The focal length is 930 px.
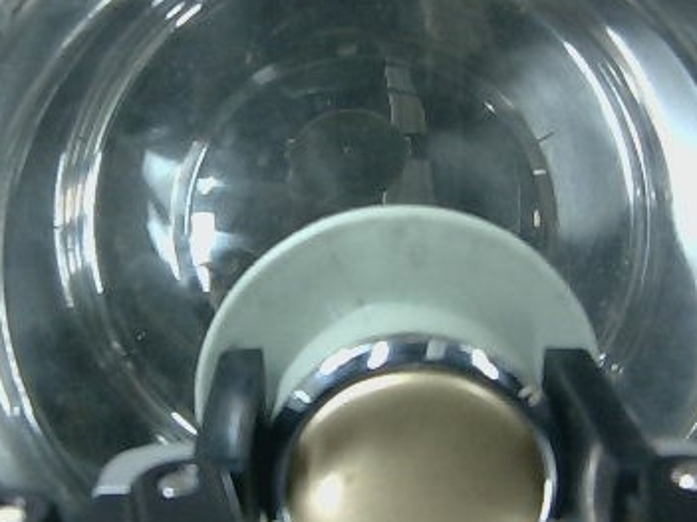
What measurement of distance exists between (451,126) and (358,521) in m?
0.158

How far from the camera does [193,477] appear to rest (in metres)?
0.114

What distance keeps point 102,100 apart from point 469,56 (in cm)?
10.4

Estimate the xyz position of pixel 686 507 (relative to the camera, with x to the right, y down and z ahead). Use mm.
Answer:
(38, 28, 107)

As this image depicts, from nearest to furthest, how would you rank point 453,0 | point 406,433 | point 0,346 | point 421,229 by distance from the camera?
point 406,433, point 421,229, point 0,346, point 453,0

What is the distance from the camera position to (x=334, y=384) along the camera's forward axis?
13.1 cm

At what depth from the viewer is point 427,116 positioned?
0.879 feet

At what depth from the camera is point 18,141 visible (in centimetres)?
23.0

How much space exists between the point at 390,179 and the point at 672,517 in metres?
0.174

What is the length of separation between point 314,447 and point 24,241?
14.4 cm

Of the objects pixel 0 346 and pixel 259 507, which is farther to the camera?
pixel 0 346

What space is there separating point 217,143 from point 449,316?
134 millimetres

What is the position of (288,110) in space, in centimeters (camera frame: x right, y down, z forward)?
(-1.7, -4.3, 26.1)

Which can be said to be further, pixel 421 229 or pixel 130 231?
pixel 130 231

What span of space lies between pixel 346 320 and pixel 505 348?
0.082ft

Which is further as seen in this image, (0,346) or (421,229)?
(0,346)

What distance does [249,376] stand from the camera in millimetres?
144

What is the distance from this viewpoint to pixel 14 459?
227 millimetres

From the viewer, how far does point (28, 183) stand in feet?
0.794

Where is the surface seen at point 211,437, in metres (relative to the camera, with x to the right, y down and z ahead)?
(-0.018, 0.024, 0.127)

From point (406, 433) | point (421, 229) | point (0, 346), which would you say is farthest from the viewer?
point (0, 346)

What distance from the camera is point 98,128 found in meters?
0.257

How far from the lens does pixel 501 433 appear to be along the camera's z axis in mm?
131
